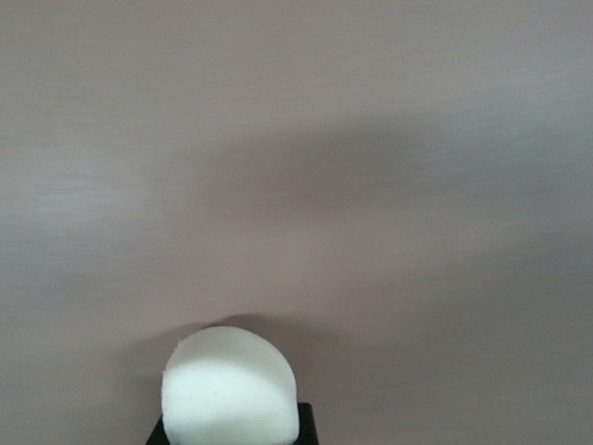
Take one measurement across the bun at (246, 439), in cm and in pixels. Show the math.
Real span ≈ 3.8 cm
Opposite edges: (167, 439), (296, 439)
Span in the image = 296 - 167 = 129 px
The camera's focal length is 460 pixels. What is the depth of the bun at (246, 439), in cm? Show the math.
Depth = focal length · real span / span in the image = 460 · 3.8 / 129 = 13.6 cm
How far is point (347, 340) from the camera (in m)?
0.167
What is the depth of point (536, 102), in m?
0.154
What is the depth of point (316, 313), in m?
0.165
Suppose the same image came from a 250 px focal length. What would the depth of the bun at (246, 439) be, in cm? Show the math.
Depth = focal length · real span / span in the image = 250 · 3.8 / 129 = 7.4 cm
